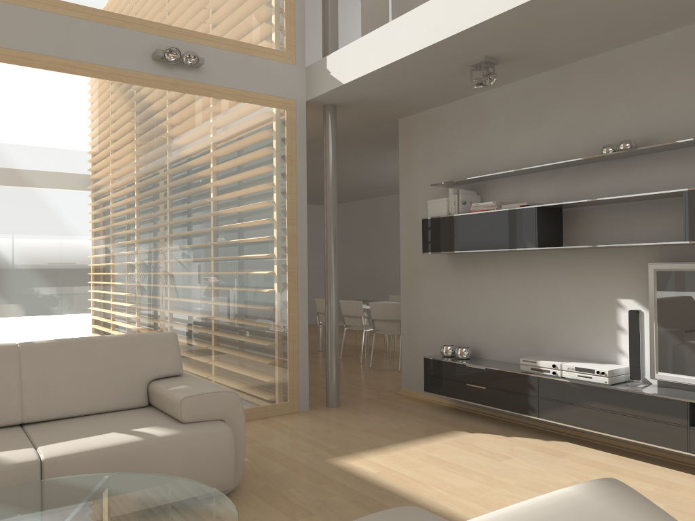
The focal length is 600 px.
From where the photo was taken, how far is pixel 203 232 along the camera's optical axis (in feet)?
15.5

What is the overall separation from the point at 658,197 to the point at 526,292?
128 centimetres

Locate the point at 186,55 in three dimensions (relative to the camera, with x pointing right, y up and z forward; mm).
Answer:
(-1205, 1535, 4501)

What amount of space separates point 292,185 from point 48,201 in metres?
1.92

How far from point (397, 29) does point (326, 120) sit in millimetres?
1285

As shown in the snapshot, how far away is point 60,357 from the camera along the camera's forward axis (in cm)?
333

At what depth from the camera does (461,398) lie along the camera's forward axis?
15.9 feet

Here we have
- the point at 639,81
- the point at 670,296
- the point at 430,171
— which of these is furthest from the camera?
the point at 430,171

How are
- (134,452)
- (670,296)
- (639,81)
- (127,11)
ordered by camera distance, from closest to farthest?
(134,452)
(670,296)
(639,81)
(127,11)

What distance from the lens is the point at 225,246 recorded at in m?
4.82

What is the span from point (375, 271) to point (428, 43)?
859cm

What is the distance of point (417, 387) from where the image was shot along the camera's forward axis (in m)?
5.72

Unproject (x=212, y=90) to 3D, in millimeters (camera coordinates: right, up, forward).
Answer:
(-1074, 1348, 4772)

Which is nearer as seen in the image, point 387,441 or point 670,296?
point 670,296

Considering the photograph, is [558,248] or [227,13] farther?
[227,13]

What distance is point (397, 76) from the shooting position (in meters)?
4.62

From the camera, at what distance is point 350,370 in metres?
7.32

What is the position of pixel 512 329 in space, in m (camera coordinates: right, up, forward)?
(1.31, -0.55, 4.81)

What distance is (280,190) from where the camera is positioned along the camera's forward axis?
5119 mm

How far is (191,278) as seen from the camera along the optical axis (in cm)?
465

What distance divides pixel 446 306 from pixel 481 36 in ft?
7.95

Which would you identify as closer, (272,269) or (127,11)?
(127,11)

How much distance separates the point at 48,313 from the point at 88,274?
363 millimetres
